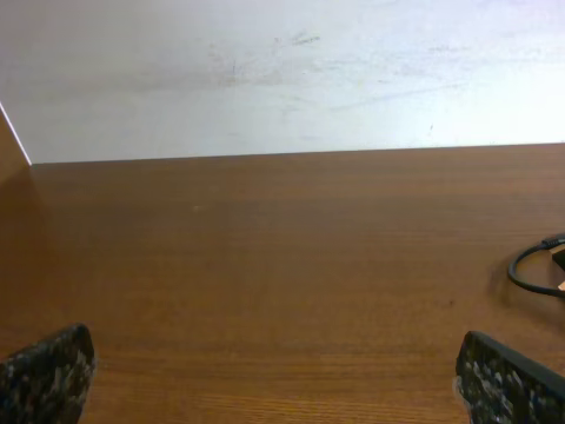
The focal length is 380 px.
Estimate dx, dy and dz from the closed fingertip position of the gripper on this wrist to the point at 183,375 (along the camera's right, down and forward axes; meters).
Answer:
(-0.075, 0.091, 0.196)

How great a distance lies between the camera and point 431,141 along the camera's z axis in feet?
1.979

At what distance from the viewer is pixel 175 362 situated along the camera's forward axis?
11.92 inches

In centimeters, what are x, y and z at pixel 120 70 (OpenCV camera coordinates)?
(-25.5, -22.3, 60.0)

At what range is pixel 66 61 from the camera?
603mm

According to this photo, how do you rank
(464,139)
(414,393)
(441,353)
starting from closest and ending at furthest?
(414,393) < (441,353) < (464,139)

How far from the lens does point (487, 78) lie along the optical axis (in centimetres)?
54.3

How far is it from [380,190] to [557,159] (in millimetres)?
263

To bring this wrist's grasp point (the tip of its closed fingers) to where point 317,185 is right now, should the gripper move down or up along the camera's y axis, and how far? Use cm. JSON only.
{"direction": "up", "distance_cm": 7.1}

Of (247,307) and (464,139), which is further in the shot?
(464,139)

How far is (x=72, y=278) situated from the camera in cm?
40.7

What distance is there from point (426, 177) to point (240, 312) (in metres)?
0.329

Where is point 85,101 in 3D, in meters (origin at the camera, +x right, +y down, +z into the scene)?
(-0.329, -0.184, 0.635)

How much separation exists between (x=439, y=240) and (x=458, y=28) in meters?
0.309

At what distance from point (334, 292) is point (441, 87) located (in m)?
0.377

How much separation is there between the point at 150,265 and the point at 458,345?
1.010 ft

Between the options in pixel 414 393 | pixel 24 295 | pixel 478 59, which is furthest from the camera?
pixel 478 59

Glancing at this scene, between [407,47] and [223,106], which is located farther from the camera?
[223,106]

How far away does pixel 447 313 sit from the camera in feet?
1.041

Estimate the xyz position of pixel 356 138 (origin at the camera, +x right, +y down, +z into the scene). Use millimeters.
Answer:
(118, -118, 616)

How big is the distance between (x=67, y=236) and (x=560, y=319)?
532 millimetres

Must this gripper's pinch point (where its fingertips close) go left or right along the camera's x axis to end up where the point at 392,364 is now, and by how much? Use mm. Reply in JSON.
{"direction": "right", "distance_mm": 82}

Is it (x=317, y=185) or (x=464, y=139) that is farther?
(x=464, y=139)

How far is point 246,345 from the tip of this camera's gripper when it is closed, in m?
0.229

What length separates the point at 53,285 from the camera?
400 millimetres

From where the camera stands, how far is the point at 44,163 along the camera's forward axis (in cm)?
71.1

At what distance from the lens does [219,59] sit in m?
0.575
